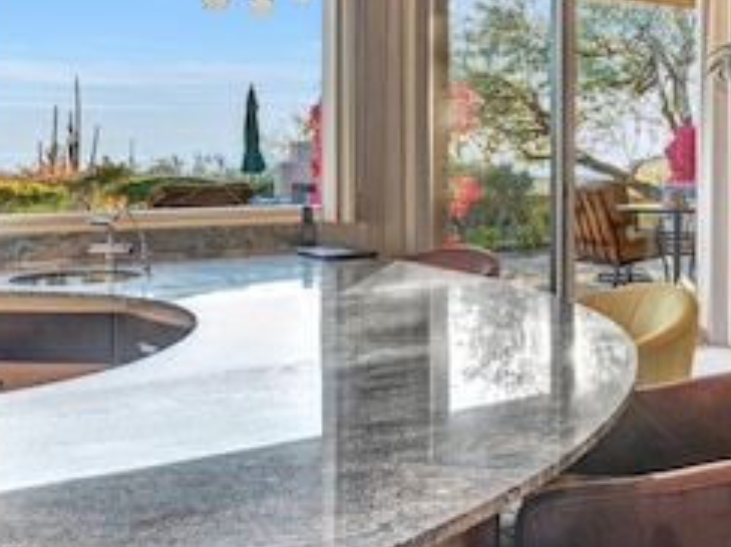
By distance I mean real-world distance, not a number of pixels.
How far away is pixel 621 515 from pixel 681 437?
20.8 inches

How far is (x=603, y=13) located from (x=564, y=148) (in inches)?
34.7

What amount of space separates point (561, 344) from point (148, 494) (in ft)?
3.07

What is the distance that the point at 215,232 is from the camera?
4030mm

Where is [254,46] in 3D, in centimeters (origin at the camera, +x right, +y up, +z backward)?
(-46, 99, -425)

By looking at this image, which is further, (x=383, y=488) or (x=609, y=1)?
(x=609, y=1)

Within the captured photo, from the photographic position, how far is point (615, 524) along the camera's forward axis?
4.19 feet

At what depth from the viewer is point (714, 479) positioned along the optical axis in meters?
1.29

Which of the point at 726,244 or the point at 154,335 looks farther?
the point at 726,244

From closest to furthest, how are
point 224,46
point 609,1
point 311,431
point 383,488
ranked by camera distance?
point 383,488 → point 311,431 → point 224,46 → point 609,1

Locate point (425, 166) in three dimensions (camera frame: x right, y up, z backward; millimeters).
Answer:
(299, 513, -4569)

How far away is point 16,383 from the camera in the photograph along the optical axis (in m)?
3.05

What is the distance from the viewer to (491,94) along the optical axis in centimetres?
495

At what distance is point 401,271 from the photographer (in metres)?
3.06

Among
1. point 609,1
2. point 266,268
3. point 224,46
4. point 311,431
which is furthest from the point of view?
point 609,1

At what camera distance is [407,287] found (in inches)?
106

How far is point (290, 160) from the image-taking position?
434 centimetres

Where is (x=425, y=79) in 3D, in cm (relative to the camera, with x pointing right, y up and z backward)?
(30, 94, -459)

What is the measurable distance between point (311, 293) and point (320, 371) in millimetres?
990

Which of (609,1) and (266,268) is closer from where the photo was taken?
(266,268)

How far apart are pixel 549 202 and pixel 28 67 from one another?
2.63 m

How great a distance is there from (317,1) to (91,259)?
4.95ft

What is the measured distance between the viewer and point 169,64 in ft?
13.5
